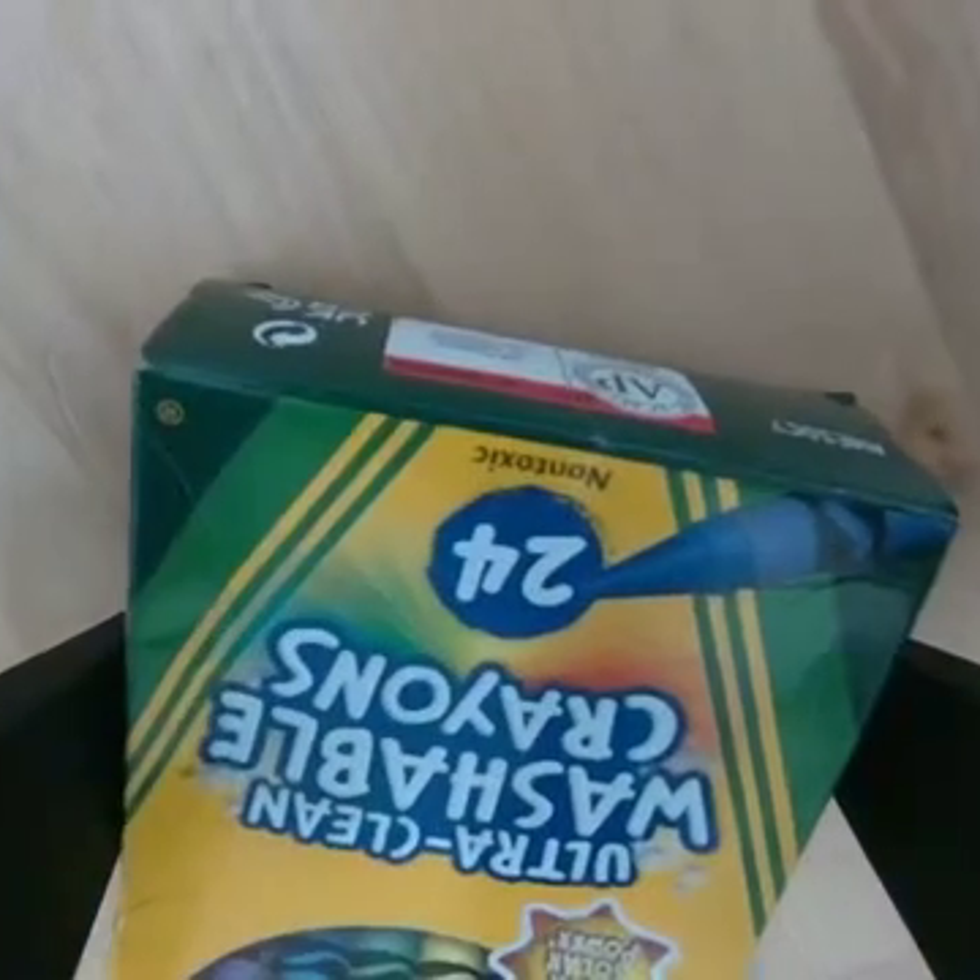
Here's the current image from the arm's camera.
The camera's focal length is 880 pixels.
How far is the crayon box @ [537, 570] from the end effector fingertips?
Roughly 3 cm.

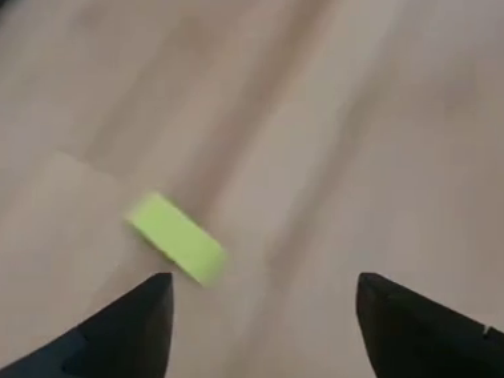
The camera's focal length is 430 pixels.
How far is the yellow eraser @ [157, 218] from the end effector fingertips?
Roughly 11 cm.

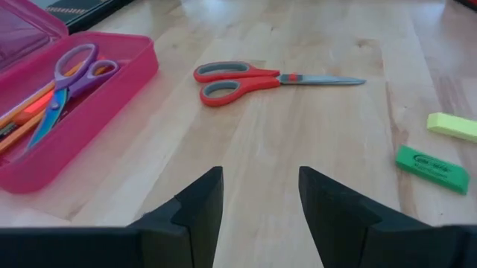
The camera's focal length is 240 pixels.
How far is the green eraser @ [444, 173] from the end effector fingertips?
Roughly 16 cm.

